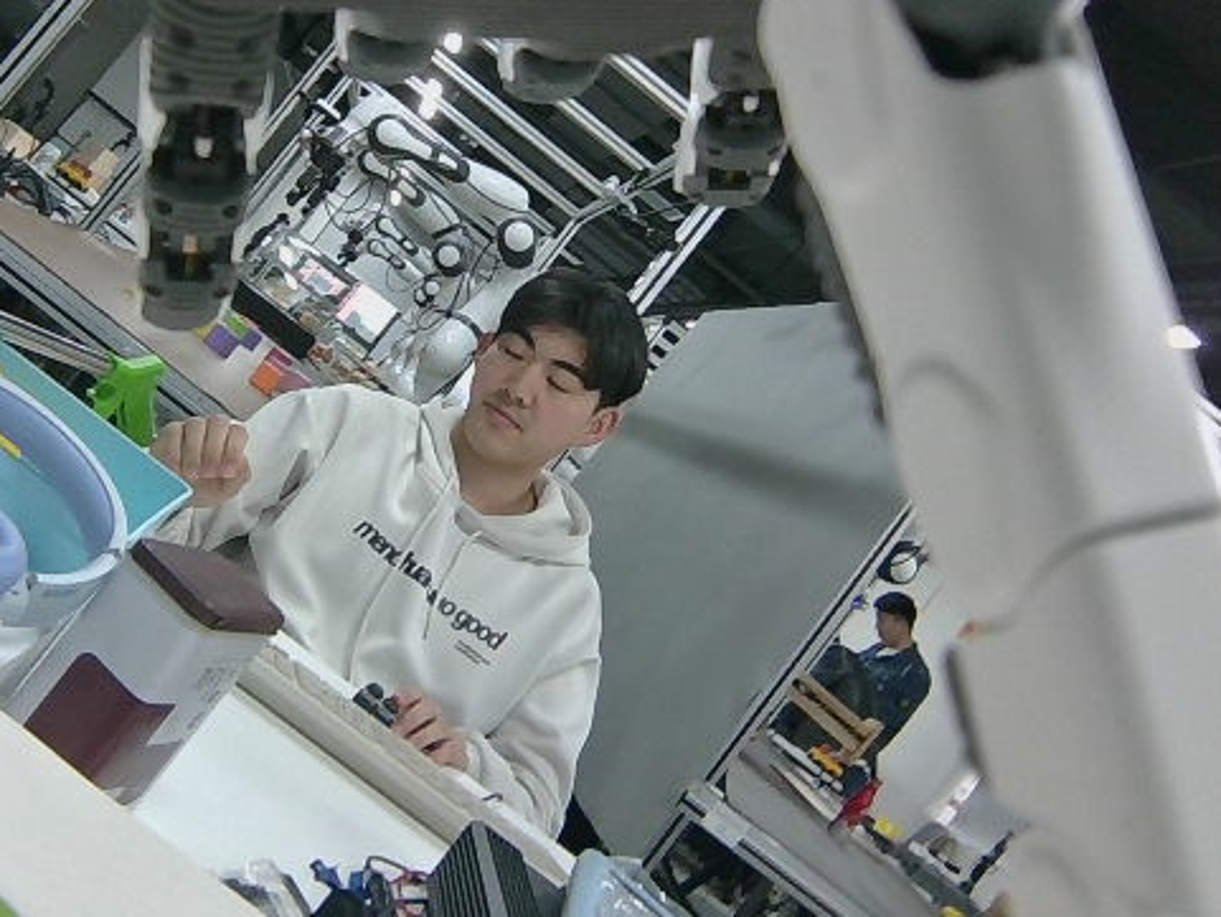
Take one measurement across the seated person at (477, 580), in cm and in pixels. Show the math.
True size ≈ 50.9 cm
Edges: (404, 401), (568, 804)
Size in pixels = sqrt((568 - 404)^2 + (804 - 401)^2) = 435 px
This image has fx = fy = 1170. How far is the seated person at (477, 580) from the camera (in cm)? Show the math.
Distance = focal length * true size / size in pixels = 1170 * 50.9 / 435 = 136.9 cm
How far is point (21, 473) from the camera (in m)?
0.628
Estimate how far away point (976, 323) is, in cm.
7.1
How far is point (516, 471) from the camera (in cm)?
139.4
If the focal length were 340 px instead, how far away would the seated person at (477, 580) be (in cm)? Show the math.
Distance = focal length * true size / size in pixels = 340 * 50.9 / 435 = 39.8 cm
